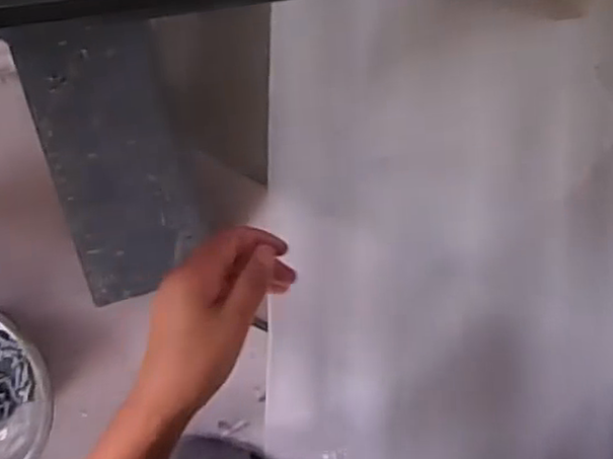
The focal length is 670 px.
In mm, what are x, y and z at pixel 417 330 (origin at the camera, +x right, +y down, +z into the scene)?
(96, 86, 595)

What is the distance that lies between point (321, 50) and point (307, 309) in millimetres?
217

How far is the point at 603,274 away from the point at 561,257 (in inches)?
1.54

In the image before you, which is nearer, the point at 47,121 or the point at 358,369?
the point at 47,121

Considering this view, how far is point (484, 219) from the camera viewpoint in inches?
23.14

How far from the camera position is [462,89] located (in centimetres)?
56.9

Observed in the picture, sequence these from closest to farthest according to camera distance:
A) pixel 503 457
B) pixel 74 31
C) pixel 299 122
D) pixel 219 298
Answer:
pixel 219 298, pixel 74 31, pixel 299 122, pixel 503 457

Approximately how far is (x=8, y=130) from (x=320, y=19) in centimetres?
28.2

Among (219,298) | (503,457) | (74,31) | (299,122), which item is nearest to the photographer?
(219,298)

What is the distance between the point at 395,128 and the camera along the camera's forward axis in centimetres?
56.7

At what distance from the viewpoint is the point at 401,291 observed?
0.588 meters

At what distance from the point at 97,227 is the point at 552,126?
38.7 cm

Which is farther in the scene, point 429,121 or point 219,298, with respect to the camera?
point 429,121

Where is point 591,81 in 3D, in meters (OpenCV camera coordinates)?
(0.240, -0.126, 0.575)

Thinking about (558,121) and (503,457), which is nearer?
(558,121)

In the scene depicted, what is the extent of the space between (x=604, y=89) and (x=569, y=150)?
5.8cm

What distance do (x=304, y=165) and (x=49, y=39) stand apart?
22.2 cm

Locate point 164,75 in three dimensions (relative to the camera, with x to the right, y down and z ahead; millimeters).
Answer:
(-118, -129, 550)

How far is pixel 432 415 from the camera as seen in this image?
614 mm

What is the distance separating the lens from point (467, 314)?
0.599m

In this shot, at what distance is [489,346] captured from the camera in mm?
608

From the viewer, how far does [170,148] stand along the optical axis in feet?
1.763

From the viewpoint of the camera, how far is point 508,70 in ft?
1.866
